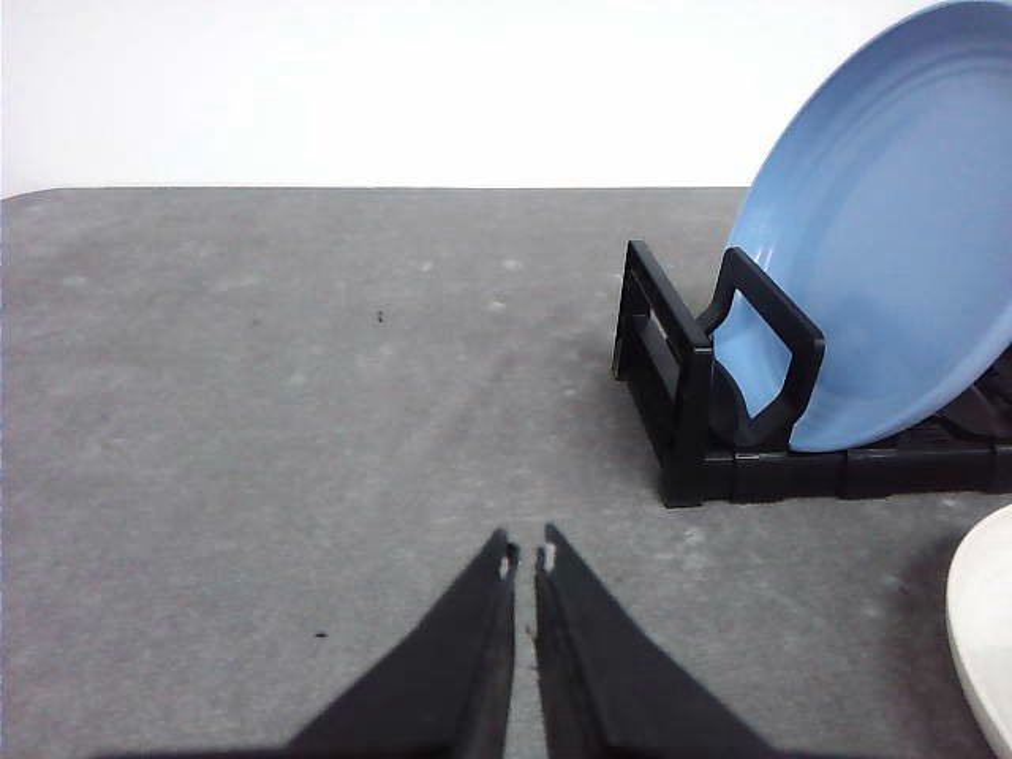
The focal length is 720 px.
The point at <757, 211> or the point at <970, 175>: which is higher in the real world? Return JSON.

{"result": "point at <970, 175>"}

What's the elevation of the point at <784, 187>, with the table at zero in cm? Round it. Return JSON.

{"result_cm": 10}

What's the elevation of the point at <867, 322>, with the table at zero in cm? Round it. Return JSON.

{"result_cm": 7}

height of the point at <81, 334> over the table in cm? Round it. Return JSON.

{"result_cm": 0}

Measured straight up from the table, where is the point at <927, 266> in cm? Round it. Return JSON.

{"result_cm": 10}

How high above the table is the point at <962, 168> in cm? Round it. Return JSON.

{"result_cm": 14}

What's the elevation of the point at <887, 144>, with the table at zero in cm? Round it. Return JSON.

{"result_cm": 13}

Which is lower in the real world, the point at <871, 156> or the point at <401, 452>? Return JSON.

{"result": "point at <401, 452>"}

